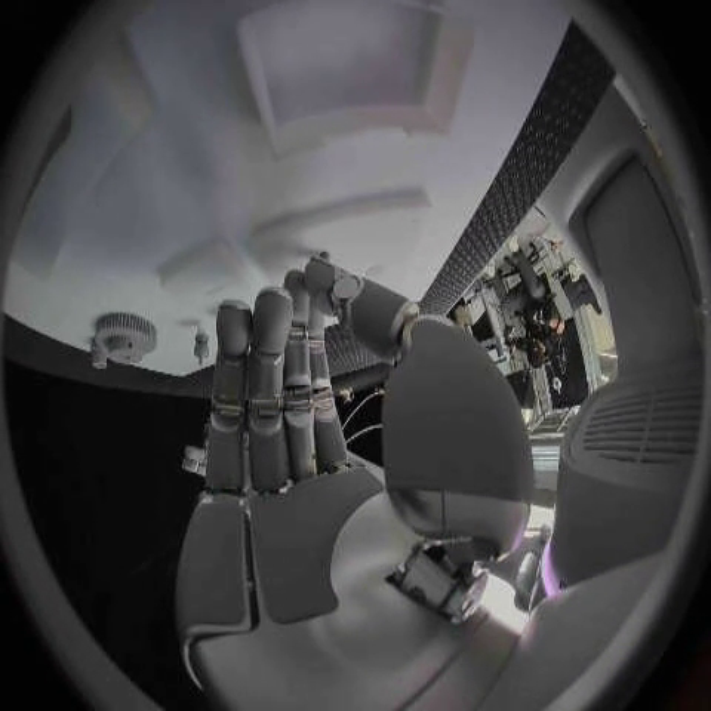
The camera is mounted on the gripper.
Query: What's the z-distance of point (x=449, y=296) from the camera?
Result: 29.3 cm
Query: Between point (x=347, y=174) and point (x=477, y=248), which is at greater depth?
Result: point (x=477, y=248)
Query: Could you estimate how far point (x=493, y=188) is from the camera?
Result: 10.5 cm
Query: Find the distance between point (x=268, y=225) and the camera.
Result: 9.8 cm
